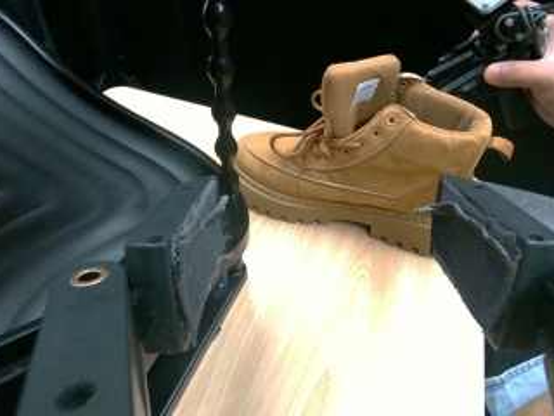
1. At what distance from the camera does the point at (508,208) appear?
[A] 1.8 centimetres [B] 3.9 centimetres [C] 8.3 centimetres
C
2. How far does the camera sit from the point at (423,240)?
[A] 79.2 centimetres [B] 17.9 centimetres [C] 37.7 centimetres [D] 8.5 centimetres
C
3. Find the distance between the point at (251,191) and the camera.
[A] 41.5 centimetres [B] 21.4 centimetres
A
